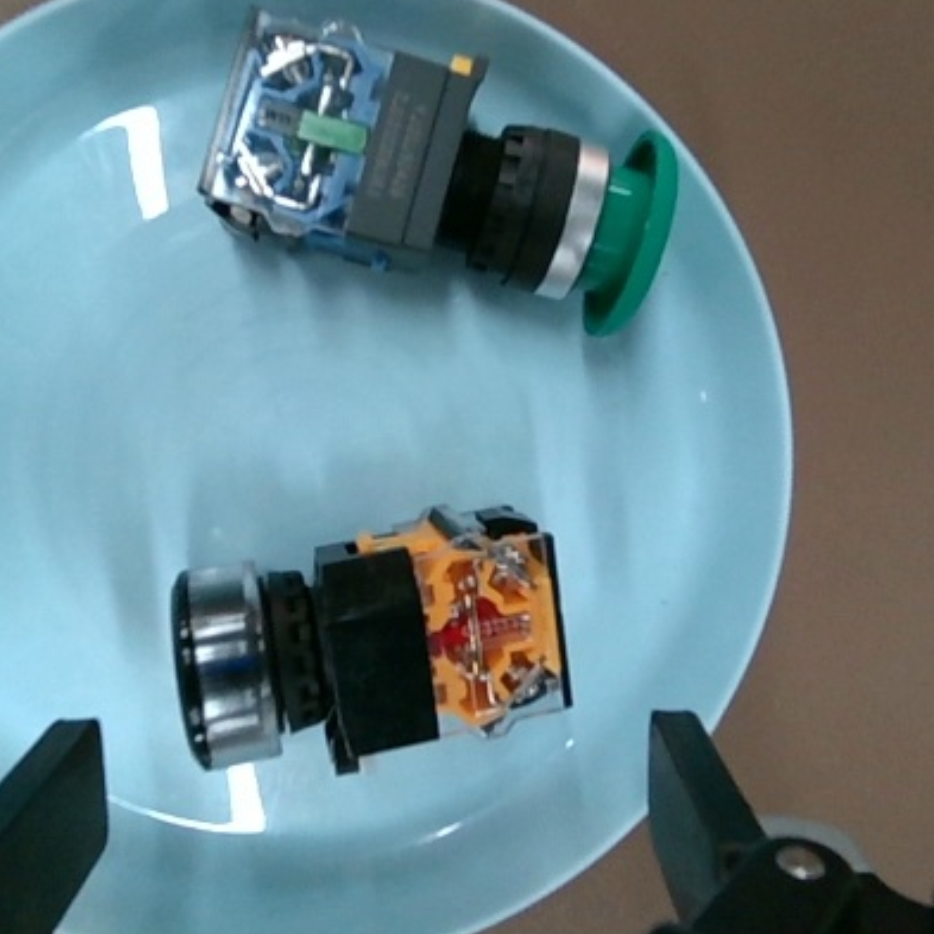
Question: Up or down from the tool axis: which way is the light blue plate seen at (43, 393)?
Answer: up

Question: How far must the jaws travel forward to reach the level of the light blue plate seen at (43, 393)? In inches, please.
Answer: 0.5

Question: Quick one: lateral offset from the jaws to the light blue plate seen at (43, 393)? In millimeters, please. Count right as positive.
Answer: -64

